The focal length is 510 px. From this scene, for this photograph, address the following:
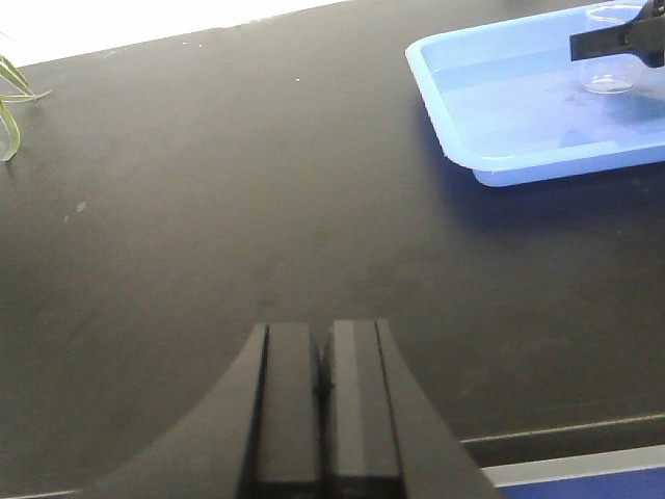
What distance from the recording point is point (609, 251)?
0.292 metres

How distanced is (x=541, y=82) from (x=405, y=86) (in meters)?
0.124

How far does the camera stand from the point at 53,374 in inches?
11.89

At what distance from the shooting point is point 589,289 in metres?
0.274

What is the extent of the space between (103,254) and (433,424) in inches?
14.27

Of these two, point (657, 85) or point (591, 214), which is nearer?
point (591, 214)

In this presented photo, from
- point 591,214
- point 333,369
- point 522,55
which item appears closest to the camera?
point 333,369

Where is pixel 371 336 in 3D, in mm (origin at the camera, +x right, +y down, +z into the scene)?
(10, 22, 101)

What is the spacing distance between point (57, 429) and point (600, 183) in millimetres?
356

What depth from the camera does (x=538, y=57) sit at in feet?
1.637

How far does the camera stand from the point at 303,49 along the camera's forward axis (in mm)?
664

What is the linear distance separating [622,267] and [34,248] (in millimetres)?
417

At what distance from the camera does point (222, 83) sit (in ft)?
2.047

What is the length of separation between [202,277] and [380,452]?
0.940ft

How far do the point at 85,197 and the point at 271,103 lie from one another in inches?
8.24

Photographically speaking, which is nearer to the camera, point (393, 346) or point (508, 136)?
point (393, 346)

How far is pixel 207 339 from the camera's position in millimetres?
300

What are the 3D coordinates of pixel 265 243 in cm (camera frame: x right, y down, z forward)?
(-3.9, 1.2, 35.9)

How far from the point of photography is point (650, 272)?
0.900 feet

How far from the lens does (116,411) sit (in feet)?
0.896

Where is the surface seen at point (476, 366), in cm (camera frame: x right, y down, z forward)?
(7.6, 6.8, 25.1)

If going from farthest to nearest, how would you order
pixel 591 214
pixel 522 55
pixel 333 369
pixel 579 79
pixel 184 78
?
pixel 184 78, pixel 522 55, pixel 579 79, pixel 591 214, pixel 333 369

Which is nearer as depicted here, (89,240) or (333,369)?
(333,369)
